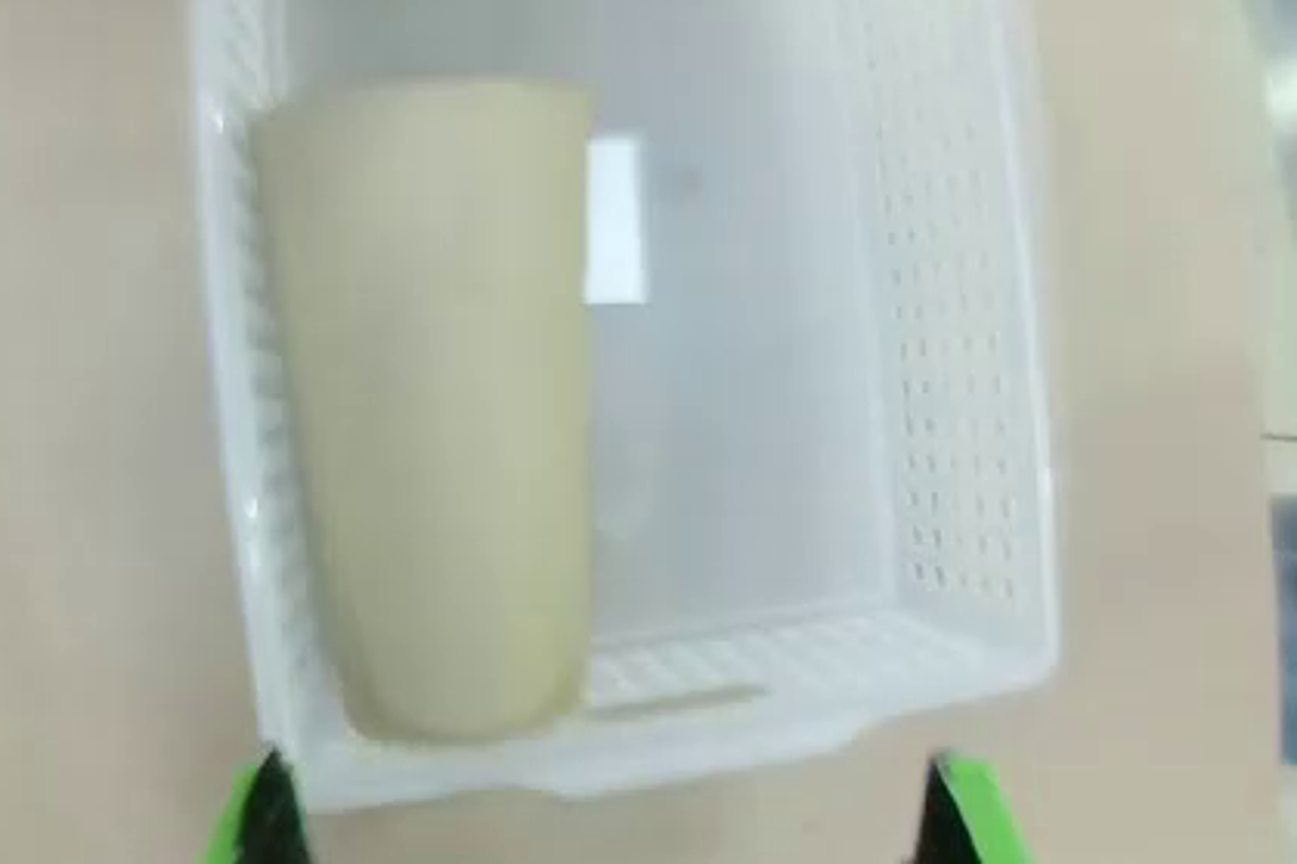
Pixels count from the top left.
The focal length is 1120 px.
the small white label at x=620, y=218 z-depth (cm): 34.3
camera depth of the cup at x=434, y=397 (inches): 9.8
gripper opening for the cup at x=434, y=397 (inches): 2.9
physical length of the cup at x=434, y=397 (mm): 154
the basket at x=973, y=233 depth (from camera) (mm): 309
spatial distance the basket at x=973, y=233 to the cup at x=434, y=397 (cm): 16.4
